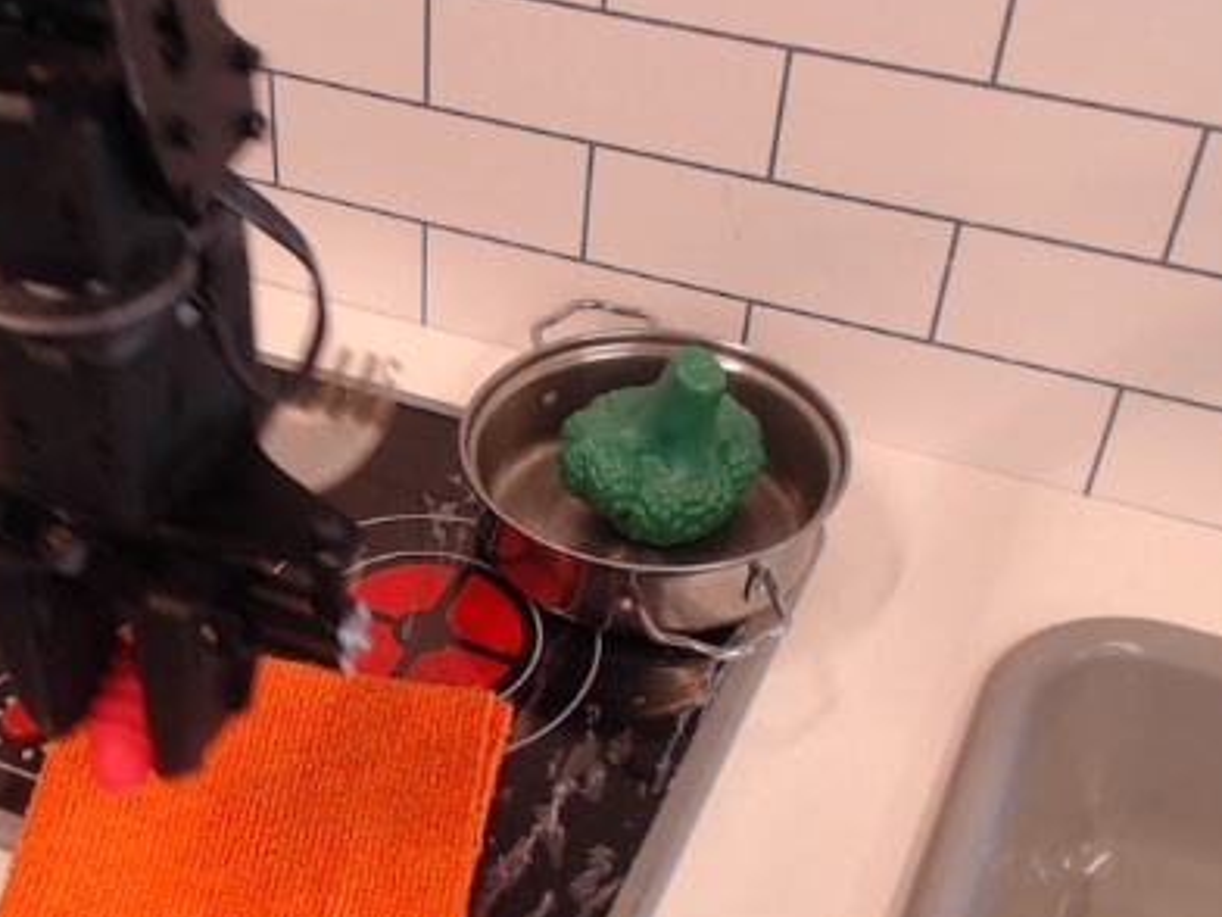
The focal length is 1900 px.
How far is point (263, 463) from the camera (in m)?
0.352
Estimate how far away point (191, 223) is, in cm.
30.8
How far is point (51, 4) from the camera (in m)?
0.265
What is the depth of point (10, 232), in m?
0.306
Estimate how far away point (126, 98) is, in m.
0.293
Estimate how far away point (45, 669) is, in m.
0.379
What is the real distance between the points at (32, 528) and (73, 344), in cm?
6.6
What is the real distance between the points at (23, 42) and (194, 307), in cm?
5.3
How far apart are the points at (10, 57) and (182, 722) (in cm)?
12.9
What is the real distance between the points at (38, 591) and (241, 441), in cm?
5.0
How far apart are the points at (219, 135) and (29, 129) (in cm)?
3.4
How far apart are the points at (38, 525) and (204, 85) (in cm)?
10.1
